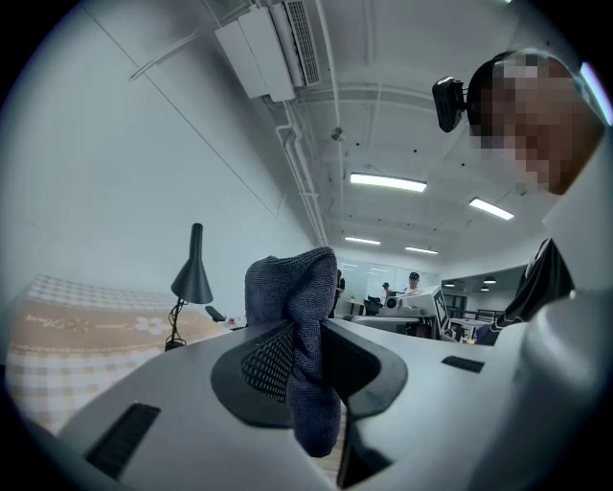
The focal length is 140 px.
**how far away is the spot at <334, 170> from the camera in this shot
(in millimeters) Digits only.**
3220

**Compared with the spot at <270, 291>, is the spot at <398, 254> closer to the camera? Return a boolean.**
false

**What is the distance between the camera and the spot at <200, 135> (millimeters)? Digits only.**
971

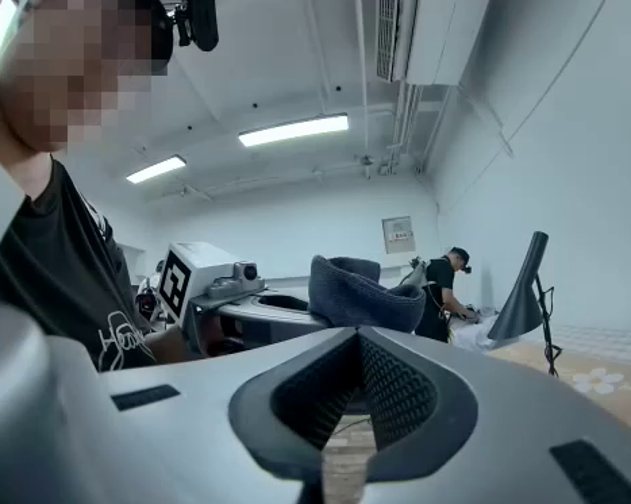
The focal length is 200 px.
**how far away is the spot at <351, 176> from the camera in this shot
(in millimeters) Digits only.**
3203

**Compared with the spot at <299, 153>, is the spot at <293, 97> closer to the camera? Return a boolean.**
true

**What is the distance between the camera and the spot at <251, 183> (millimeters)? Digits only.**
3359

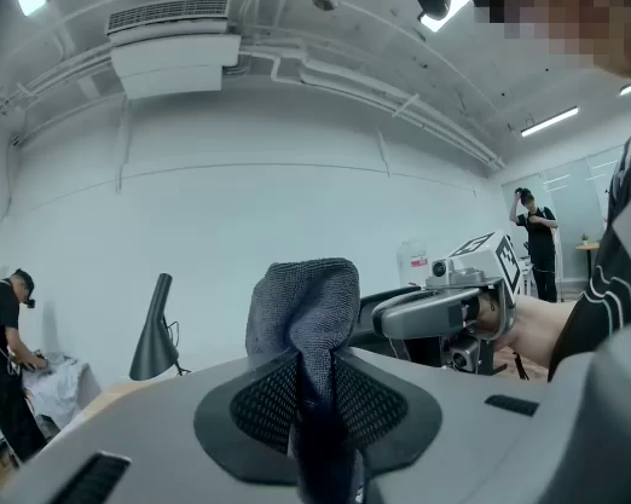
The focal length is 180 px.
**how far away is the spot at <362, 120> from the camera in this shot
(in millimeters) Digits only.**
1970

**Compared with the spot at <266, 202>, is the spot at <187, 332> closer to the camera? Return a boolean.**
true

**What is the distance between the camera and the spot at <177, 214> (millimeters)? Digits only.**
1148

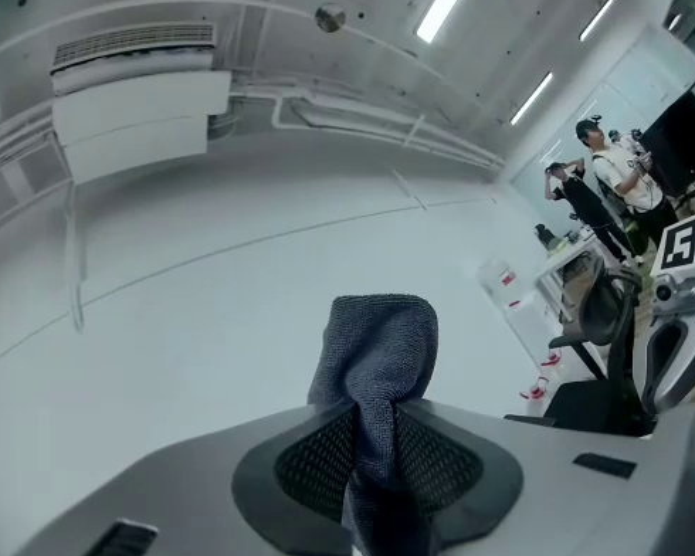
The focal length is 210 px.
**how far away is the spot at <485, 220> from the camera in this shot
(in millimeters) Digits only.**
2577

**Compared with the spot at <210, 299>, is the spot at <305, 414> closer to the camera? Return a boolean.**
true

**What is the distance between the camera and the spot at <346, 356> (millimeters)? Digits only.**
101

